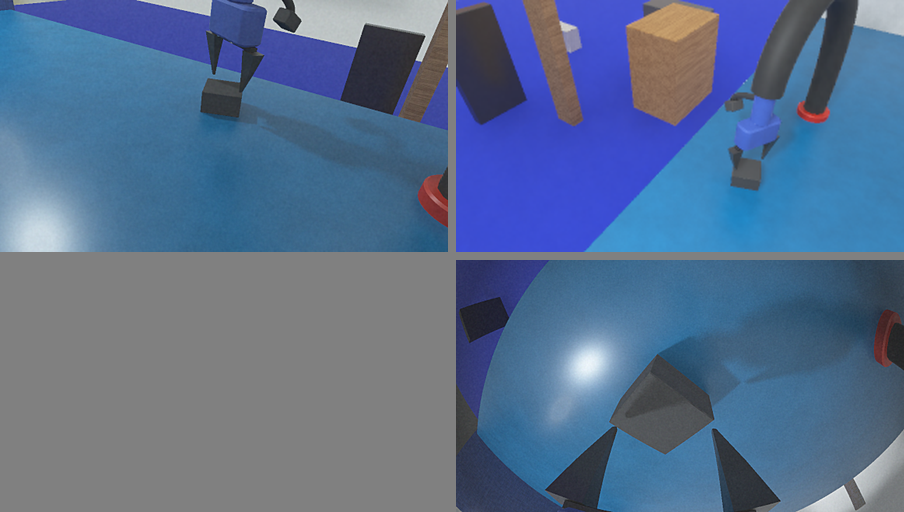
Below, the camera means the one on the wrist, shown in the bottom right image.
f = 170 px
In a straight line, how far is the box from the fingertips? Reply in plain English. I'd put it at 1.7 cm.
